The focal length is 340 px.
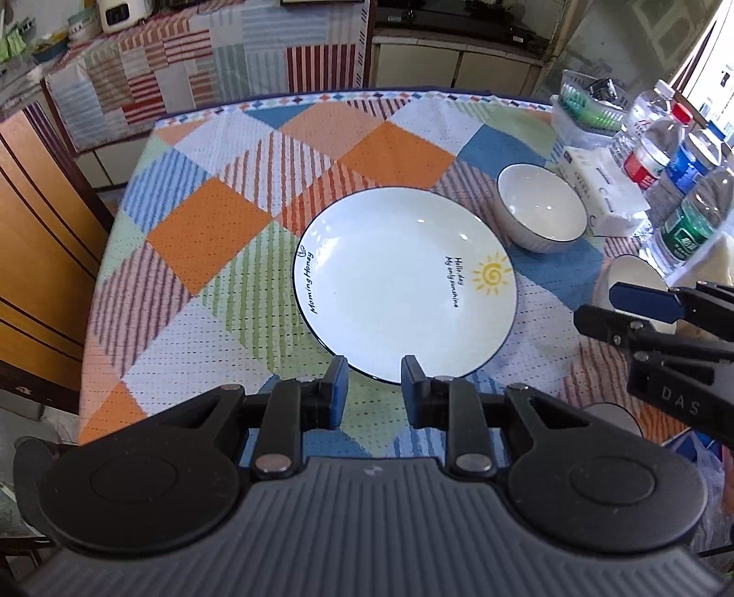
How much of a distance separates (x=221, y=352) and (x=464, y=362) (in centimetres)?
22.1

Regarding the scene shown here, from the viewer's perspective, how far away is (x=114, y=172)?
1231 mm

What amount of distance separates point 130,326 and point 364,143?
380 mm

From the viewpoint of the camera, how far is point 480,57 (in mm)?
1105

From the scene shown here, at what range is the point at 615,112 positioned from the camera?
407mm

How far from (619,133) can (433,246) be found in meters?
0.416

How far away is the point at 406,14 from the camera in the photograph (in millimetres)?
983

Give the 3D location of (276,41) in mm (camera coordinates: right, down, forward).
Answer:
(-333, -849, 949)

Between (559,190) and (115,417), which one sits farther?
(559,190)

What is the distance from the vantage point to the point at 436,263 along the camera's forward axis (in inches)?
13.13

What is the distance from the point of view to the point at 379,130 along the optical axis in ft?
1.550

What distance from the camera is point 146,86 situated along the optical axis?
0.942 metres

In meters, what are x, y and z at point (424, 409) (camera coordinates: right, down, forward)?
(0.016, 0.039, 0.101)

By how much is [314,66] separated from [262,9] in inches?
12.34

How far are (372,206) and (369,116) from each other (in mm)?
236

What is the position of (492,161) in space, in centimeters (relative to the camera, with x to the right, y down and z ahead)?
(17.6, -17.8, 45.8)

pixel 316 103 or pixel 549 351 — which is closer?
pixel 549 351

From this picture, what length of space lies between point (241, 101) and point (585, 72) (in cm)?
99.5

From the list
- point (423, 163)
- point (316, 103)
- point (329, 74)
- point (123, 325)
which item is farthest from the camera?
point (329, 74)

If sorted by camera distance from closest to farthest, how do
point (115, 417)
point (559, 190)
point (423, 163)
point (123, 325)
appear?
1. point (115, 417)
2. point (123, 325)
3. point (559, 190)
4. point (423, 163)

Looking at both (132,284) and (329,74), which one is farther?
(329,74)

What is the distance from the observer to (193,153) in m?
0.433

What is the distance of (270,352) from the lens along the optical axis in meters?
0.304
